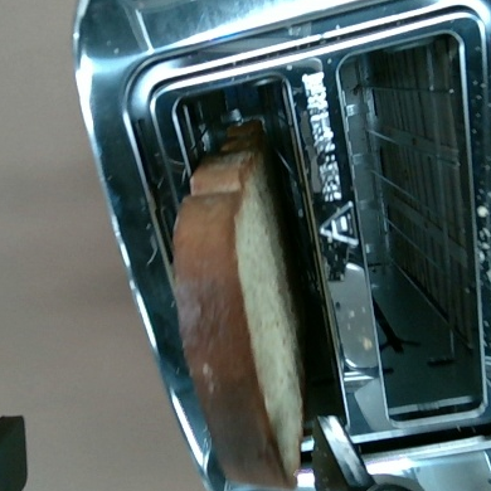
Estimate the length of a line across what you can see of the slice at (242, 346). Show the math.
Physical span ≈ 10.3 cm
Endpoints: (209, 157), (267, 486)
Apparent span = √((267 - 209)² + (486 - 157)²) = 334 px
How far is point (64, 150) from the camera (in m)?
0.343
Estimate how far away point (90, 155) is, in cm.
34.3
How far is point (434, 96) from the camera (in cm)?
16.6
